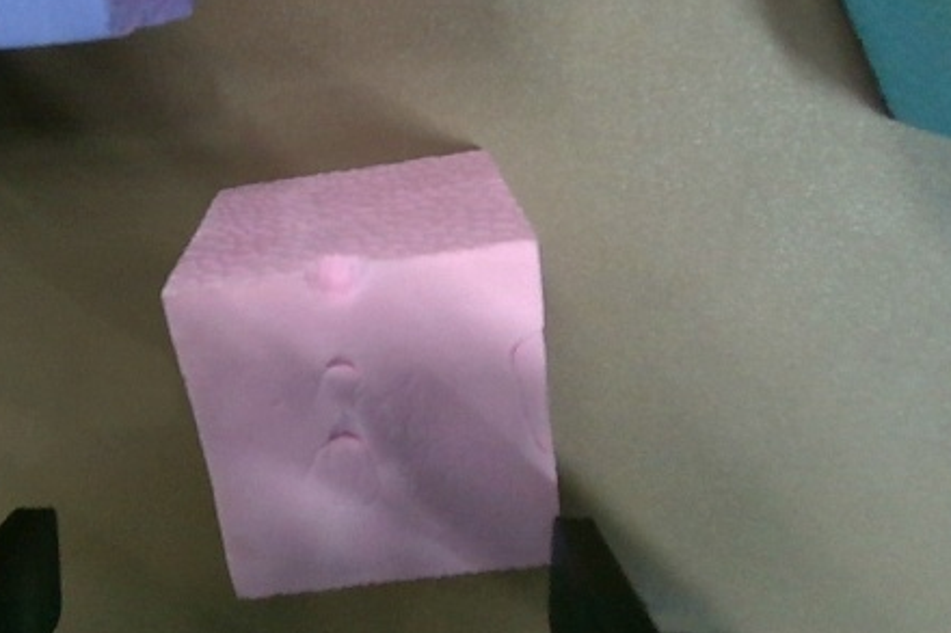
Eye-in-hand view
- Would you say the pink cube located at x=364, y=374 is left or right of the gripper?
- right
